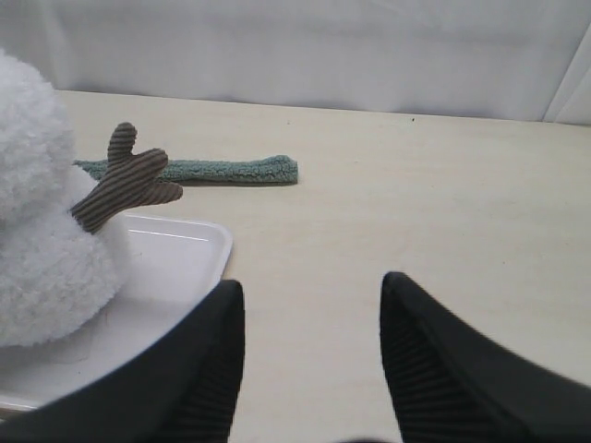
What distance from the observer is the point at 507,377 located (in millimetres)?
68

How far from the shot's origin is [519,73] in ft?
2.20

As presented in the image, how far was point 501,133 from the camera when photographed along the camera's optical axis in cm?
69.2

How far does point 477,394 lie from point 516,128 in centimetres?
73.8

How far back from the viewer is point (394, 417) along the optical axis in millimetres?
306

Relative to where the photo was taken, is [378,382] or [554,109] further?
[554,109]

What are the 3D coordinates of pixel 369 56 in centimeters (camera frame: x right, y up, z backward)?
(11.0, 21.2, -66.8)

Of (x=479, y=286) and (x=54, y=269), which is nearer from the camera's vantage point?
(x=54, y=269)

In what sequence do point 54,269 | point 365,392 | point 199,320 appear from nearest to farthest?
point 199,320 < point 54,269 < point 365,392

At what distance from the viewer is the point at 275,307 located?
0.38 m

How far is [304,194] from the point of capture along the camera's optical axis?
1.699 feet

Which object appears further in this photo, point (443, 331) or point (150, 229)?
point (150, 229)

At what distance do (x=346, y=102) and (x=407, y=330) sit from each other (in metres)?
0.65

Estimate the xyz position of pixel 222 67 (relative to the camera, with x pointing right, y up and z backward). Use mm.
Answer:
(-109, 202, -688)

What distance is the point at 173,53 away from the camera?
67.6 cm

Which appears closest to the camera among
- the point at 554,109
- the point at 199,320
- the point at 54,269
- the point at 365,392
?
the point at 199,320

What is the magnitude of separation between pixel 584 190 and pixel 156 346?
62.2cm

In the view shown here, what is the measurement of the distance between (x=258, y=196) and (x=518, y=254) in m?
0.28

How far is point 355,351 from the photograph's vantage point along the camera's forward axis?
346 millimetres

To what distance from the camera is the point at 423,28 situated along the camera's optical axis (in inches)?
25.17

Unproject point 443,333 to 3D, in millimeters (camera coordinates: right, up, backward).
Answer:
(27, -24, -84)

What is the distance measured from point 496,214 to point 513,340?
0.589 ft

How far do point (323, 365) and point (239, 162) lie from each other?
27.9 cm
